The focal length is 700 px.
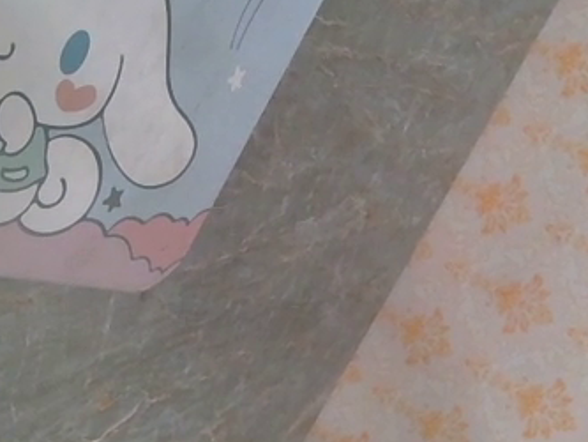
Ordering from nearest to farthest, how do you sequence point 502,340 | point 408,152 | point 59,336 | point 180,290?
point 59,336
point 180,290
point 408,152
point 502,340

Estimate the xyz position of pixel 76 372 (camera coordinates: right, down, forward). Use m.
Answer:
(-0.097, 0.067, 0.298)

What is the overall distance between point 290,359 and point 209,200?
34.5 cm

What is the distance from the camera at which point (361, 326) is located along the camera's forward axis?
0.612 metres

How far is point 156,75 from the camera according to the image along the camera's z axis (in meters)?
0.144

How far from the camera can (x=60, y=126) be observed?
0.129 m

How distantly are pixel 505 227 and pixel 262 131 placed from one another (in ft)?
1.312

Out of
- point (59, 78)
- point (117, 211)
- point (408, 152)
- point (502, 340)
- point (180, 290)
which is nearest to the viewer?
point (59, 78)

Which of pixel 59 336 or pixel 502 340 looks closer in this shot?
pixel 59 336

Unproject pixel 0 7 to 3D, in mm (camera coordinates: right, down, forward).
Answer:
(-46, -33, 108)

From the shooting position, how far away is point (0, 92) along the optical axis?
115 millimetres

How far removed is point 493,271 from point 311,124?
0.360 m

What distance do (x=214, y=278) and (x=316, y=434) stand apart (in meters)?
0.403

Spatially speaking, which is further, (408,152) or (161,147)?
(408,152)

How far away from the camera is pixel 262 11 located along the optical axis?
0.163 metres

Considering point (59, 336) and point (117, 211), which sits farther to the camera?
point (59, 336)

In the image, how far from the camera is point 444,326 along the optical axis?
0.675 meters

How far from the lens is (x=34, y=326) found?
261mm

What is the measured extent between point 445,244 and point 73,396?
1.504ft

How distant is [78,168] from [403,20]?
0.968 feet

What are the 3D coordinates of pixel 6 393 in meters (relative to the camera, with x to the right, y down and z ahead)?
(-0.115, 0.069, 0.264)

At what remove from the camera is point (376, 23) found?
0.374 m

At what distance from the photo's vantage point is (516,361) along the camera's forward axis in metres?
0.645
